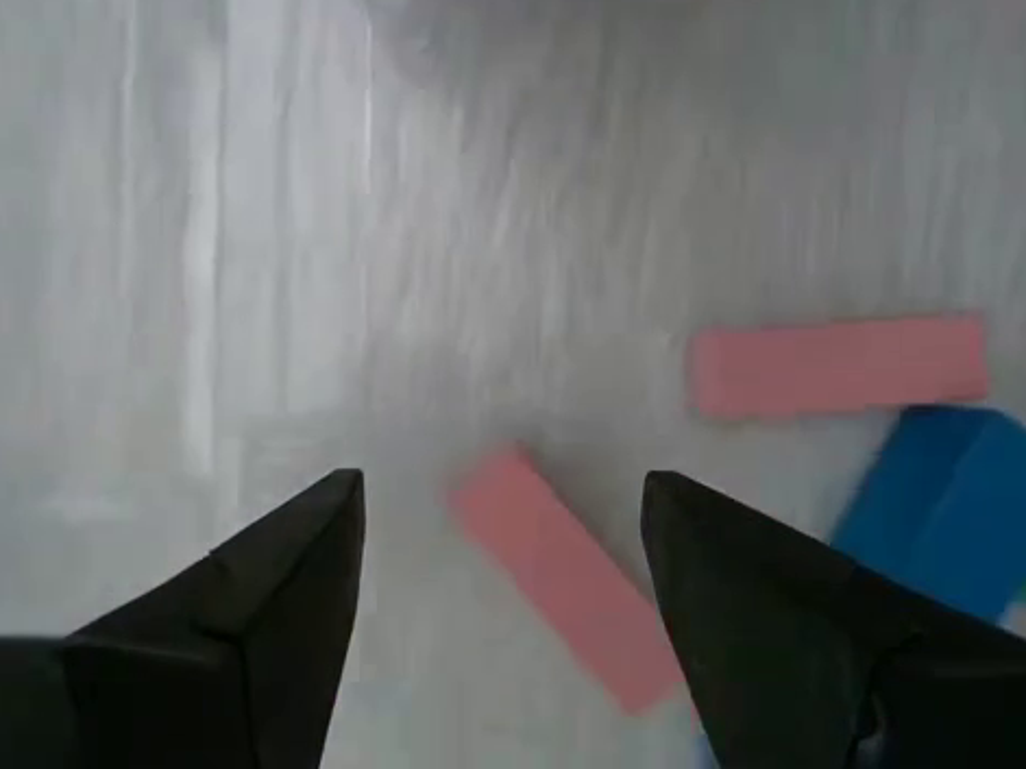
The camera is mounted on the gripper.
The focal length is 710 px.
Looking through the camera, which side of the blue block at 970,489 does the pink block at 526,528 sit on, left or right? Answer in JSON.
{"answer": "left"}
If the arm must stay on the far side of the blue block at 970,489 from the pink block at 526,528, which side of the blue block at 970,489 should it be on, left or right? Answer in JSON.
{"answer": "right"}
